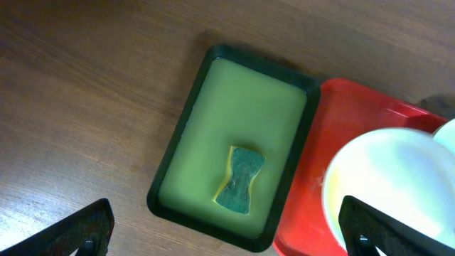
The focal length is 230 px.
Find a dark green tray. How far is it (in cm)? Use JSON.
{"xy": [259, 64], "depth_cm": 37.3}
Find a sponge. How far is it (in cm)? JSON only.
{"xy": [245, 160], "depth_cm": 35.9}
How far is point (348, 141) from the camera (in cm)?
38.6
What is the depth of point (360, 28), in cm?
41.9
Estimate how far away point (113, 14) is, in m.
0.391
